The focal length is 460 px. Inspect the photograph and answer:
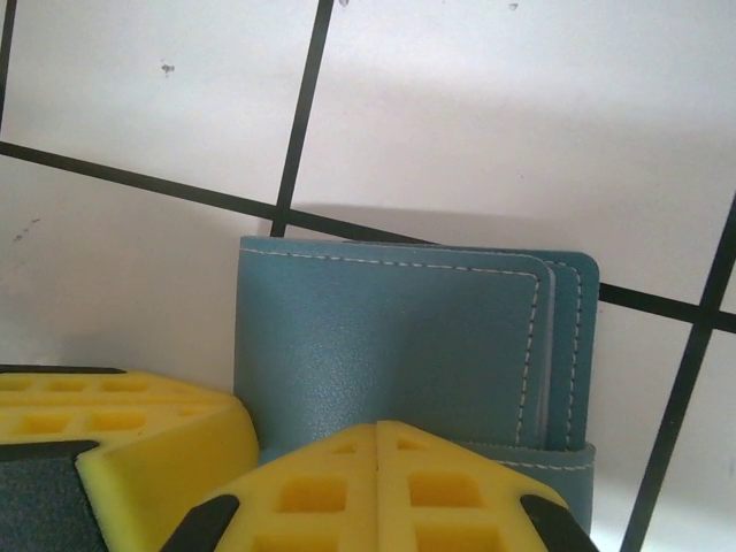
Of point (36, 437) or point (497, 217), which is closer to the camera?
point (36, 437)

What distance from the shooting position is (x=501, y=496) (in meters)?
0.063

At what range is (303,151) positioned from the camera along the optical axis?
0.378ft

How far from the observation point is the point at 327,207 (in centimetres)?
11.5

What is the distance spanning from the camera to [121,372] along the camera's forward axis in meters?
0.120

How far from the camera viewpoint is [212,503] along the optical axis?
0.205 feet

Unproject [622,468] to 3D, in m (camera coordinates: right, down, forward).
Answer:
(0.057, 0.042, 0.101)

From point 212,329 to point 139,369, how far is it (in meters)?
0.028

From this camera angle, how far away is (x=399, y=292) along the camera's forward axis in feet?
0.316

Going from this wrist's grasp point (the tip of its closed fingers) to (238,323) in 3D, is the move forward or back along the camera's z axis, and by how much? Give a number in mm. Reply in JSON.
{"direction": "forward", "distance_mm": 19}

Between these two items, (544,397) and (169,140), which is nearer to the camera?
(544,397)

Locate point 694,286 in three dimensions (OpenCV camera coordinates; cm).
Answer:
(6.9, 0.1, 9.6)

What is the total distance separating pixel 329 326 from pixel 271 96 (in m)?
0.062

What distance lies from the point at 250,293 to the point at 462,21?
0.264 feet

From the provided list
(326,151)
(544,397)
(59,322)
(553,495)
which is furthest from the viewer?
(59,322)

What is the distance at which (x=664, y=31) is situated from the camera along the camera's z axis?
9.4 cm

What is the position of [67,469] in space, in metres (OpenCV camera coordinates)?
(-0.047, 0.030, 0.070)

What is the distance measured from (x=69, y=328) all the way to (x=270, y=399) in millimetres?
76

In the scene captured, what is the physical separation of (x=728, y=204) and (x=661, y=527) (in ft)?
0.235

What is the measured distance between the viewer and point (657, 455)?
99mm

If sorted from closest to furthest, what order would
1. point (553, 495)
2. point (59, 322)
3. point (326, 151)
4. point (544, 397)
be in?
point (553, 495) < point (544, 397) < point (326, 151) < point (59, 322)

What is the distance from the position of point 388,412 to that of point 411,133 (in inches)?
2.54

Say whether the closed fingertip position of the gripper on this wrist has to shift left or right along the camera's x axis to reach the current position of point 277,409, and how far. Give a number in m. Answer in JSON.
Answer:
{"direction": "left", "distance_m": 0.023}

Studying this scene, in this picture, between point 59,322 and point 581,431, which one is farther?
point 59,322

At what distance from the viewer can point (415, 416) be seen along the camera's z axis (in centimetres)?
9.6

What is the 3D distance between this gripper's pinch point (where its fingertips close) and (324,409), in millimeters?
16

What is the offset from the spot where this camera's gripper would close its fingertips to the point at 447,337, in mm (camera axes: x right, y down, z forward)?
(15, -23, 1)
